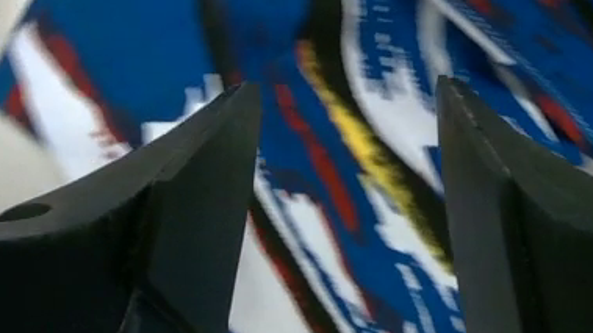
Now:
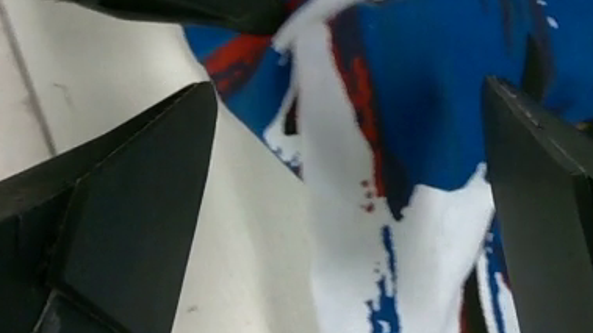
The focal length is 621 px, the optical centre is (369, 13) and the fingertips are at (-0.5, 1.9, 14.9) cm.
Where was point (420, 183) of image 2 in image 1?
[146, 122]
